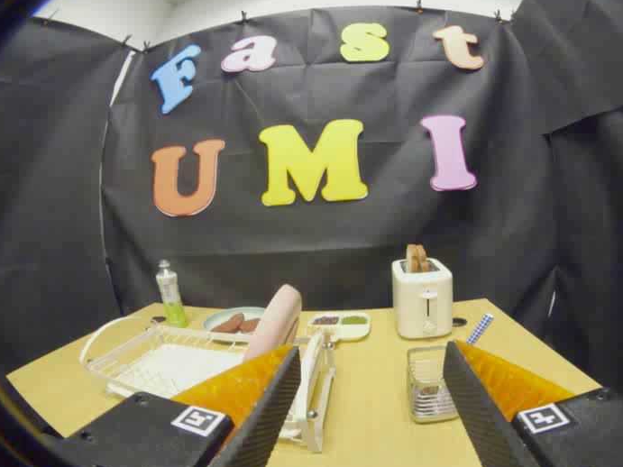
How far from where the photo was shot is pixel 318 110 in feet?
3.050

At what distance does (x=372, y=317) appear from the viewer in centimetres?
74.5

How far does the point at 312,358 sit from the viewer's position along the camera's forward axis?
36.1 centimetres

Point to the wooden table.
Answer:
(374, 453)

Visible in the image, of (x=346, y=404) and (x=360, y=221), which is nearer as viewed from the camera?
(x=346, y=404)

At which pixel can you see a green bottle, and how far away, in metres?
(170,294), 0.708 metres

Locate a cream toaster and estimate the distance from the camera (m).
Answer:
(422,298), 0.565 m

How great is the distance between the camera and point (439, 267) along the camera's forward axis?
0.630 metres

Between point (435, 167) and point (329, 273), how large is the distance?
1.751ft

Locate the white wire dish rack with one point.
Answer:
(167, 357)

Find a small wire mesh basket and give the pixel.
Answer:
(429, 386)

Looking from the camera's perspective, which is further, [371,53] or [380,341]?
[371,53]

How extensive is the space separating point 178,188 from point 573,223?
140.4cm

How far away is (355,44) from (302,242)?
2.953ft

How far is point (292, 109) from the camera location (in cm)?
93.9

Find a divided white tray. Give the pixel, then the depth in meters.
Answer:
(340, 324), 0.693 meters

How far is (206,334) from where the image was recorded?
1.764ft

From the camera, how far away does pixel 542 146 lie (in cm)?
77.8

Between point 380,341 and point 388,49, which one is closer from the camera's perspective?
point 380,341

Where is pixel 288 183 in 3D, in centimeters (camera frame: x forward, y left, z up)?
(95.5, 7.9, 18.9)

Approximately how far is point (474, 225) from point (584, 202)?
1.351 ft

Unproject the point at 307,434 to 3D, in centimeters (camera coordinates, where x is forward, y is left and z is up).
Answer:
(25.5, 2.1, -26.1)

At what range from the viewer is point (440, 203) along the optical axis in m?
0.878
